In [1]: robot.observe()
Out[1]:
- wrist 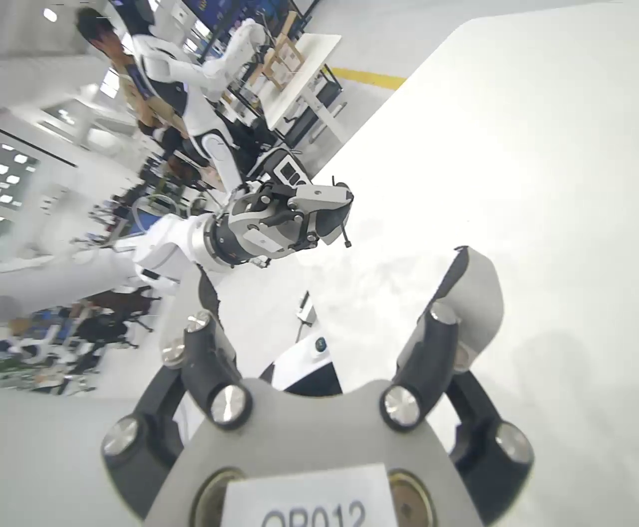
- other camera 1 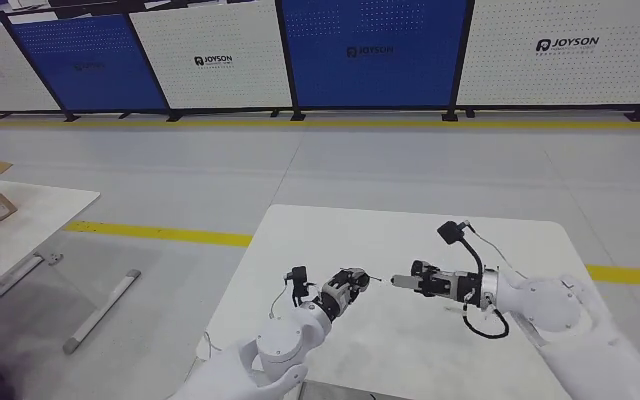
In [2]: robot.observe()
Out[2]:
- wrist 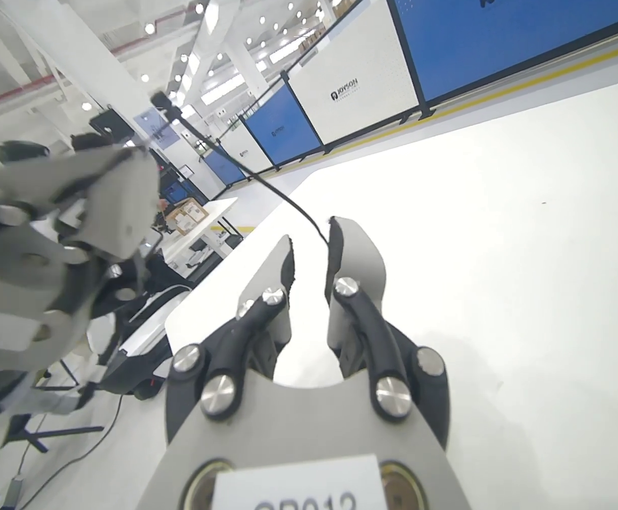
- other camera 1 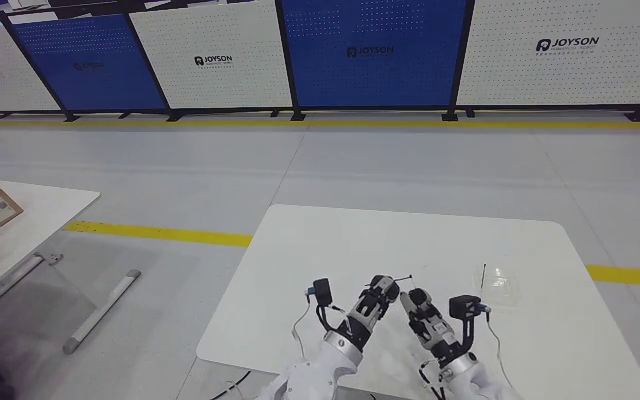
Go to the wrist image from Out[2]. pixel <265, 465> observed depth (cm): 5.5
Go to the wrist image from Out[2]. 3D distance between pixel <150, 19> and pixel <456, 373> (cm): 725.5
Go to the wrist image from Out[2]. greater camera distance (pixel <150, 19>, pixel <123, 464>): pixel <150, 19>
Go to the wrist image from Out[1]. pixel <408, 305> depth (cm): 30.0
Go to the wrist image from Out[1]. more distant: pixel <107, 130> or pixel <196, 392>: pixel <107, 130>
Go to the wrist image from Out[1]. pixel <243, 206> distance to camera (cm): 22.0
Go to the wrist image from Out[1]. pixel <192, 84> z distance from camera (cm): 125.9
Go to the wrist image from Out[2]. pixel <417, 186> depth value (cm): 34.2
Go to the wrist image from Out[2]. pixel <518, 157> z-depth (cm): 26.5
